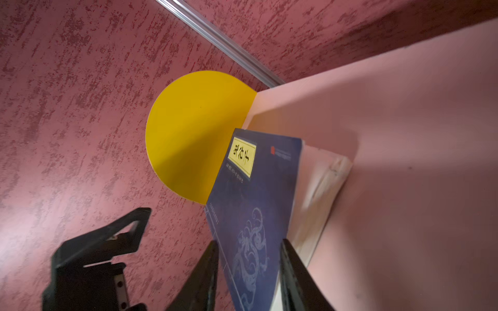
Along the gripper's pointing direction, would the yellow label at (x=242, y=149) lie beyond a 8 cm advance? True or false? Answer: True
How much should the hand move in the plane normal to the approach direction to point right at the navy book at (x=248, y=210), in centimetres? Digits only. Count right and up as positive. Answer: (0.4, -2.8)
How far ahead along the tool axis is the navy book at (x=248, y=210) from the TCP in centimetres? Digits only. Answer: 5.7
